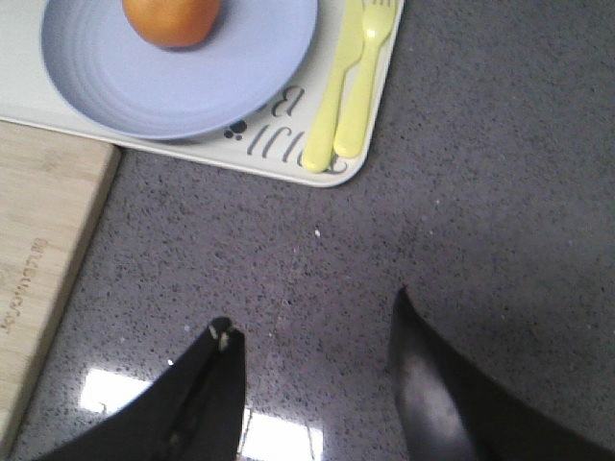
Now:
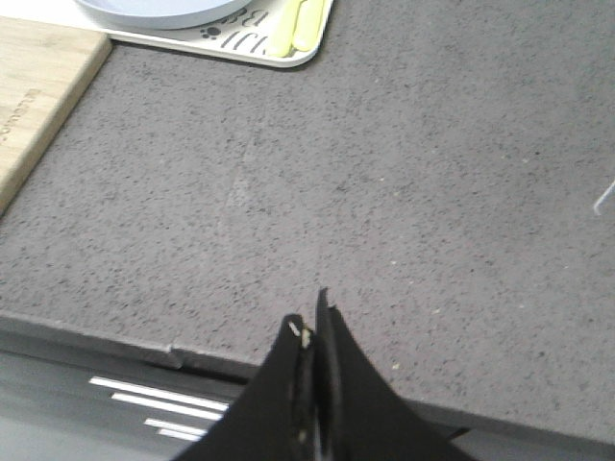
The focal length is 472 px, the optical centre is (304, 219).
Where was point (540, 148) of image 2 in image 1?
out of view
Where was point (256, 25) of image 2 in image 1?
[289, 114]
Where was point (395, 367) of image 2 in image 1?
out of view
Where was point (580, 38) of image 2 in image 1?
out of view
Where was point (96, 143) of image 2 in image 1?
[115, 301]
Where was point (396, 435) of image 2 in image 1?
on the gripper
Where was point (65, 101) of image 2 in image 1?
[77, 250]
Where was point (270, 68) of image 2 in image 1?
[306, 186]
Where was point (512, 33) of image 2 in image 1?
out of view
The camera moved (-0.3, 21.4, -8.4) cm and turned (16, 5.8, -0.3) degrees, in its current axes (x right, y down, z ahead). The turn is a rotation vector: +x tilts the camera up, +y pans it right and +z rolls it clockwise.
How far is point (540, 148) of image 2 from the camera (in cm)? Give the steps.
Match in image 1: out of view, so can't triangulate
Depth by eye ≈ 39.7 cm
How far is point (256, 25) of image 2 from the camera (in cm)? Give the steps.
Match in image 1: (289, 114)
Lens distortion: small
Without the rotation = (289, 114) rotated by (-16, -5.8, 0.3) degrees = (242, 247)
Disparity in y = 247 − 25 = 222 px
Pixels from centre = 247 − 219 = 28 px
Depth = (focal length × move down − pixels from centre × move ahead) ÷ disparity = (472 × 21.4 − 28 × (-8.4)) ÷ 222 = (10100.8 − (-235.2)) ÷ 222 = 10336 ÷ 222 = 46.6 cm
